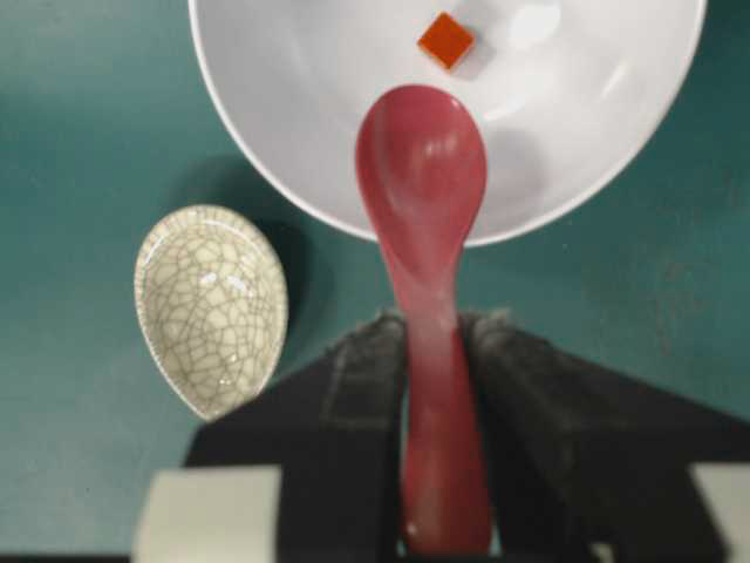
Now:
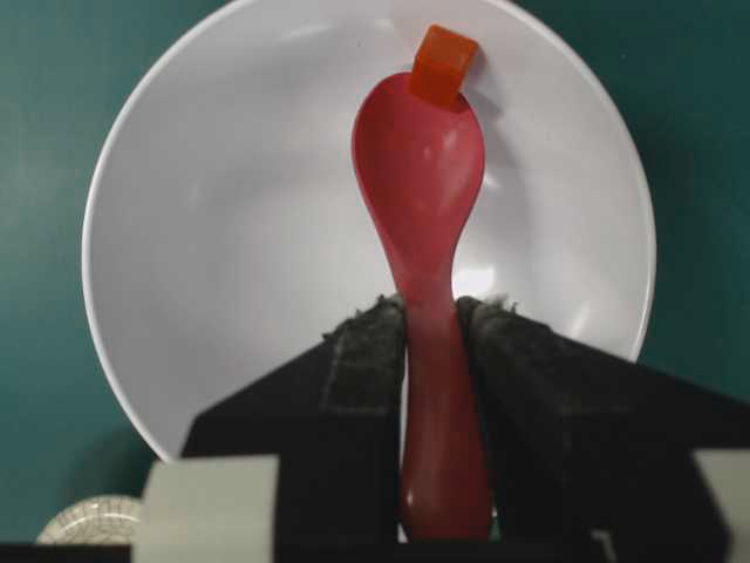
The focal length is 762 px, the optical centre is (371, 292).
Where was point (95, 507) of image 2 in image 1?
[194, 214]
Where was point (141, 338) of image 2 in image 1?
[237, 60]
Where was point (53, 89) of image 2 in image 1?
out of view
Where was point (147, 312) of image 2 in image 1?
[242, 38]
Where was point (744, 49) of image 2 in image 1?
out of view
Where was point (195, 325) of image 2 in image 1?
[283, 56]
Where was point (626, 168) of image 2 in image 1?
out of view
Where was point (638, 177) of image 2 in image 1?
out of view
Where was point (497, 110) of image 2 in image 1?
out of view
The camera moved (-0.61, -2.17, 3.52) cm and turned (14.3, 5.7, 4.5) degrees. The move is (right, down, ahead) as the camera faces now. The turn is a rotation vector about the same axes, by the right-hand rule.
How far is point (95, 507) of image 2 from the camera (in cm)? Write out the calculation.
Same point in image 1: (194, 214)
Lens distortion: small
Without the rotation = (194, 214) rotated by (-14.3, -5.7, -4.5) degrees = (112, 424)
Disparity in y = 424 − 507 = -83 px
Pixels from centre = 424 − 292 = 132 px
Depth = (focal length × move down − pixels from centre × move ahead) ÷ disparity = (762 × (-2.17) − 132 × 3.52) ÷ (-83) = (-1653.54 − 464.64) ÷ (-83) = -2118.18 ÷ (-83) = 25.5 cm
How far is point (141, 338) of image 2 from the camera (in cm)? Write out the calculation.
Same point in image 1: (237, 60)
Lens distortion: small
Without the rotation = (237, 60) rotated by (-14.3, -5.7, -4.5) degrees = (154, 268)
Disparity in y = 268 − 338 = -70 px
Pixels from centre = 268 − 292 = -24 px
Depth = (focal length × move down − pixels from centre × move ahead) ÷ disparity = (762 × (-2.17) − (-24) × 3.52) ÷ (-70) = (-1653.54 − (-84.48)) ÷ (-70) = -1569.06 ÷ (-70) = 22.4 cm
